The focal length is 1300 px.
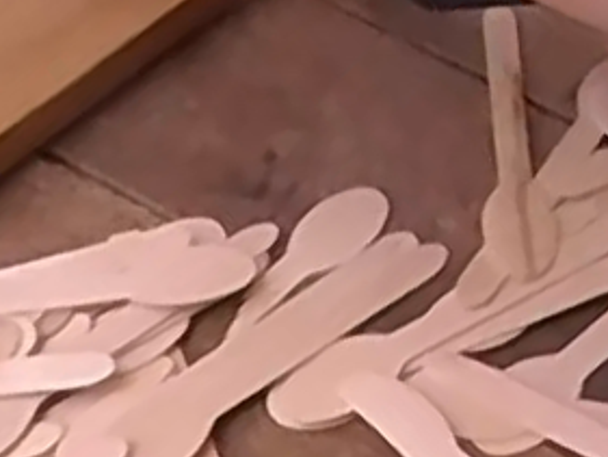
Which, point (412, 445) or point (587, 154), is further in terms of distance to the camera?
point (587, 154)

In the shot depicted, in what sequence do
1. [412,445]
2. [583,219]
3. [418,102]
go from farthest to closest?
[418,102] → [583,219] → [412,445]

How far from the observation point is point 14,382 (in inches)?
18.31

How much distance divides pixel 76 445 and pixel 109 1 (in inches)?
8.43

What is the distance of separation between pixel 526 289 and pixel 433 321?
3.8 centimetres

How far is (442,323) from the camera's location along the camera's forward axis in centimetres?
48.0

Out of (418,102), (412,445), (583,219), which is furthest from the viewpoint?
(418,102)

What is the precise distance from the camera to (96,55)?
55.8 centimetres

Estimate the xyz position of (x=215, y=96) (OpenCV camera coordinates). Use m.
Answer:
(-0.038, -0.057, 0.565)

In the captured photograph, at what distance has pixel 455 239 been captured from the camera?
0.51 metres

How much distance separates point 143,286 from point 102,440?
0.07m

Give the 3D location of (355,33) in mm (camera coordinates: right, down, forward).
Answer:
(24, -88, 590)

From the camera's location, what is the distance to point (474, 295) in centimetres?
48.5

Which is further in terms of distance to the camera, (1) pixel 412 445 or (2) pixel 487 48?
(2) pixel 487 48

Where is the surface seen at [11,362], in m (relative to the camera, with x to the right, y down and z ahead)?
(-0.102, 0.047, 0.471)

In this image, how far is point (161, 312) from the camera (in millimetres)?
489

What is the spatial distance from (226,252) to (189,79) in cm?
10.4

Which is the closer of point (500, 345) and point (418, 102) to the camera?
point (500, 345)

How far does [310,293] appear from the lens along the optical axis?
1.626 feet

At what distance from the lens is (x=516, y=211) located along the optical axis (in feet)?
1.67

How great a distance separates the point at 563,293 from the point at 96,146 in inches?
8.03

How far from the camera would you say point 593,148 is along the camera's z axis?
1.755ft

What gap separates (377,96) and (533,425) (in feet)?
0.58
